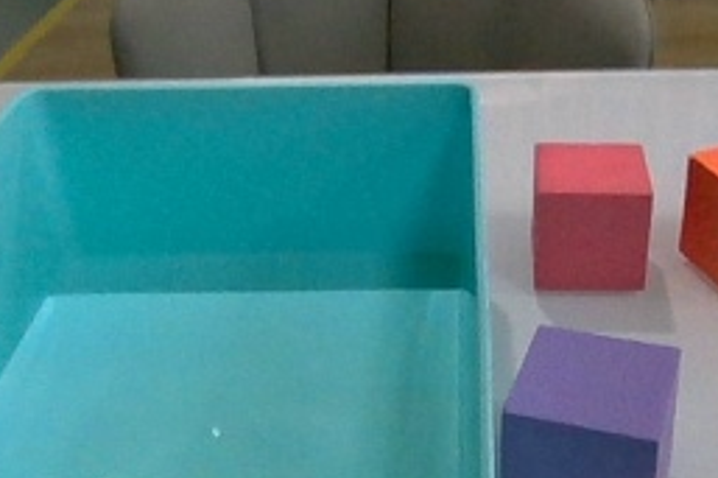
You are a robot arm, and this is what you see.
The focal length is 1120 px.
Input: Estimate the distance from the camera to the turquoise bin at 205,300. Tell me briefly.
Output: 58.5 centimetres or so.
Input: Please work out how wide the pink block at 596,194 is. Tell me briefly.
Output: The pink block at 596,194: about 5.7 centimetres.
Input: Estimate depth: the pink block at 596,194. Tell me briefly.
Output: Roughly 55.6 centimetres.
